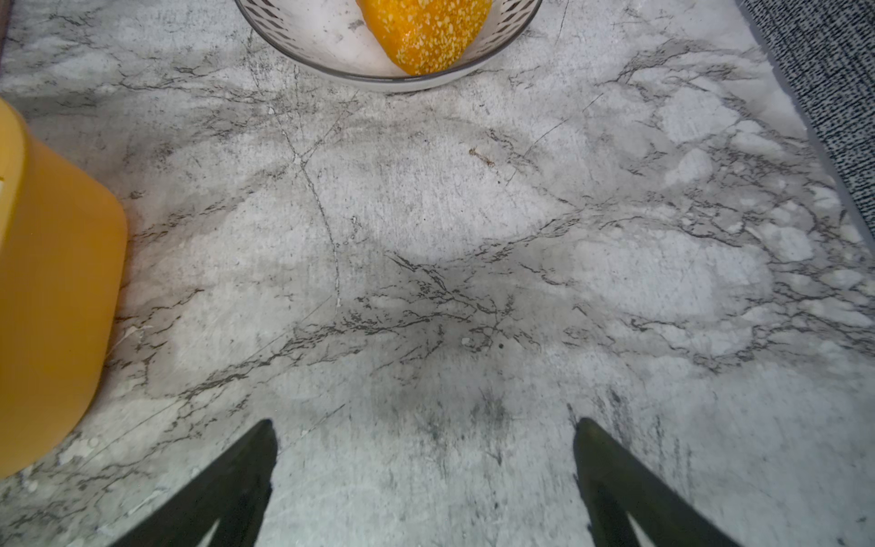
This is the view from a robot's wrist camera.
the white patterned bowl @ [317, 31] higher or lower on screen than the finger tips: higher
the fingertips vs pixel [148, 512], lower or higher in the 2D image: higher
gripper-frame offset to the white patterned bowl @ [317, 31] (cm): left by 8.1 / up by 13.1 / forward by 20.5
